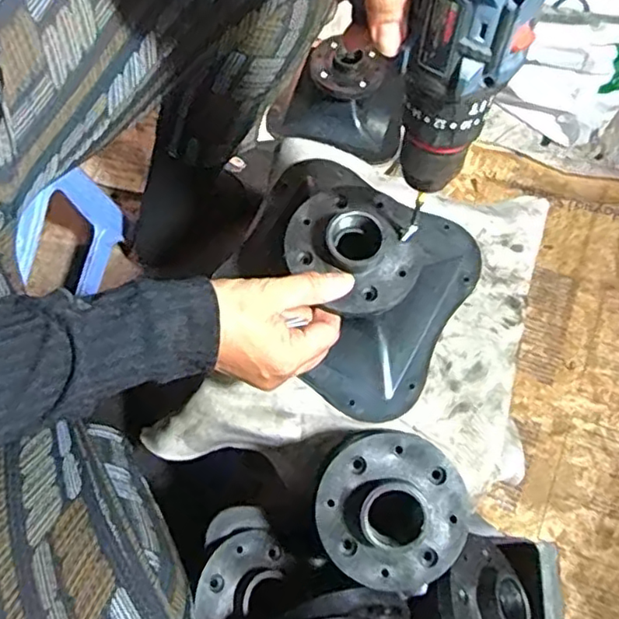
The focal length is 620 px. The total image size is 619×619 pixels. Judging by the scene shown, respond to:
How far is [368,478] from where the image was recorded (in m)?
0.39

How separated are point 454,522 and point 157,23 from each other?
411mm

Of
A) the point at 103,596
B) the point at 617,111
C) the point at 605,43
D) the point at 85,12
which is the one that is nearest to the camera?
the point at 103,596

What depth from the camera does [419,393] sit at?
1.568ft

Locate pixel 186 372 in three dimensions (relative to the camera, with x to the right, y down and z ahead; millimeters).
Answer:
(-82, 42, 410)

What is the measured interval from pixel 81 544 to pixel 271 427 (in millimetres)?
162

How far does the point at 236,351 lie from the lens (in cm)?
39.1

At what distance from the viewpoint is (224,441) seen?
1.581ft

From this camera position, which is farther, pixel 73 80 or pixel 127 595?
pixel 73 80

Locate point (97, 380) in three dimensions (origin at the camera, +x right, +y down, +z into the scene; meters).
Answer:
(-0.122, 0.041, 0.356)

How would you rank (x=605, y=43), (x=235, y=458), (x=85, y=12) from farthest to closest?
1. (x=605, y=43)
2. (x=235, y=458)
3. (x=85, y=12)

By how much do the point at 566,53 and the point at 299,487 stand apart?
0.61m

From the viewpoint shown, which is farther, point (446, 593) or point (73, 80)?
point (73, 80)

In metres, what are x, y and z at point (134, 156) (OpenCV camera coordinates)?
(-0.233, -0.203, 0.819)

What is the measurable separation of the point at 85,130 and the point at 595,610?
69.0cm

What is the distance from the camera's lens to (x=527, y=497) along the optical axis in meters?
0.70

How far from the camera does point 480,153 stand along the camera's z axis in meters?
0.83

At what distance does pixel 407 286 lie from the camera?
1.437 feet

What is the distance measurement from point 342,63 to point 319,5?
0.25 meters

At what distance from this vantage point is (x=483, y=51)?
28.9 cm

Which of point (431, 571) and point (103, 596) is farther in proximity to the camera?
point (431, 571)

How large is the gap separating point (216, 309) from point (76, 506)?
0.451 feet

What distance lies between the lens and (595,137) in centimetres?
81.4
